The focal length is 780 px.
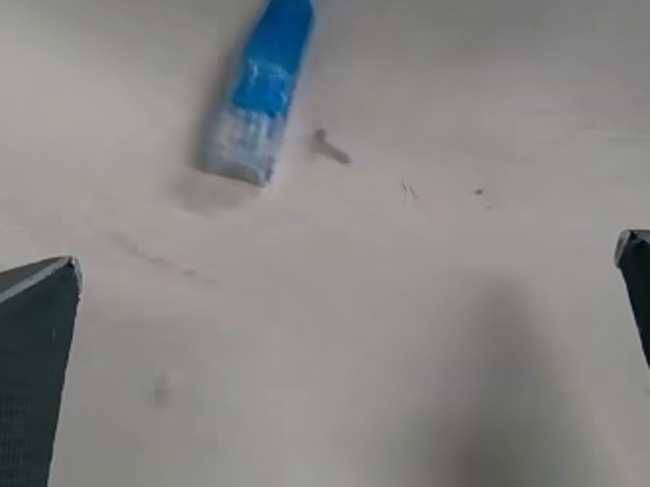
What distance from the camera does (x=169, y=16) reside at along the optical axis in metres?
0.141

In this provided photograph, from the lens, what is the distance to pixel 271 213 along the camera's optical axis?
0.125m

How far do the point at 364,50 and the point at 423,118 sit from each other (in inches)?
0.68

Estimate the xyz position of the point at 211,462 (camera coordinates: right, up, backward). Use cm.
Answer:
(-1.5, -2.9, -10.3)

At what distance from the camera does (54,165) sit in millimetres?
126

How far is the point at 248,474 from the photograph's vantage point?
0.339 ft

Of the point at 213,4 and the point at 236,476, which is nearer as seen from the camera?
the point at 236,476

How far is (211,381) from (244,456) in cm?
1.2

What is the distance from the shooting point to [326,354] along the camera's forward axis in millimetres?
114

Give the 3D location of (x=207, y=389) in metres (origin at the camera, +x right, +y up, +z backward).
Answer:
(-0.017, -0.021, -0.109)

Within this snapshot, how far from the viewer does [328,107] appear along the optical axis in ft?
0.443

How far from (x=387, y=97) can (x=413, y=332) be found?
1.74 inches

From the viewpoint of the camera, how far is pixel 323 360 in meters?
0.114

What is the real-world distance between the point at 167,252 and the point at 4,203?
2.8 centimetres

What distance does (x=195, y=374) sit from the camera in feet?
0.363

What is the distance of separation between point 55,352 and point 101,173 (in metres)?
0.045

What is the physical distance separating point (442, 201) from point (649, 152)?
3.8 centimetres

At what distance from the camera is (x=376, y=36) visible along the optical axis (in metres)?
0.142

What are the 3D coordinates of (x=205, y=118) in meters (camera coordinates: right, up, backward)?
(-0.021, 0.021, -0.132)
